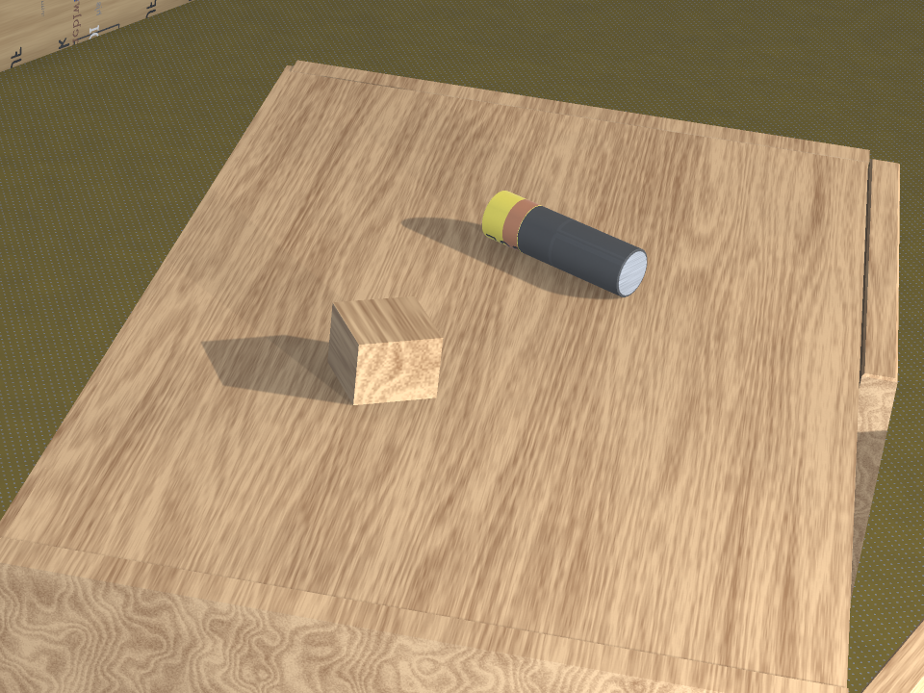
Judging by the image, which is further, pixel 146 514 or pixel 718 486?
pixel 718 486

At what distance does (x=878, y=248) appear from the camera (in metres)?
1.042

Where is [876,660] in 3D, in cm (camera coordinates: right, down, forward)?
(53.2, 40.3, 310.6)

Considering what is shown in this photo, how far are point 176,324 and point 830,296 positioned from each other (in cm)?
27.1

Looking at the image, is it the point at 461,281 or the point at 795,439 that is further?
the point at 461,281

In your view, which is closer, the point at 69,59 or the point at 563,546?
the point at 563,546

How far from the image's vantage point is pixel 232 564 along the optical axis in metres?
0.784

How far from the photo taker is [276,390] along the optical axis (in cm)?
88.5

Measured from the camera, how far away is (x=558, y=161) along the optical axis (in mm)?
1089

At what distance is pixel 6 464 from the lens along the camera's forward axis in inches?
130.19

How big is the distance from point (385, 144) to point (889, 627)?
2221 mm

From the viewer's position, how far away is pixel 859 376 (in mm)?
939

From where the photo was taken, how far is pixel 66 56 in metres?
4.576

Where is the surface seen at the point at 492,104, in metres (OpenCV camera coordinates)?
(0.014, -0.114, 1.139)

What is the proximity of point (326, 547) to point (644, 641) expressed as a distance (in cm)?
11.0

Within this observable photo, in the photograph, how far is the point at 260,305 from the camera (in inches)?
37.04

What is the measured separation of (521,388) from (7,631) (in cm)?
22.2
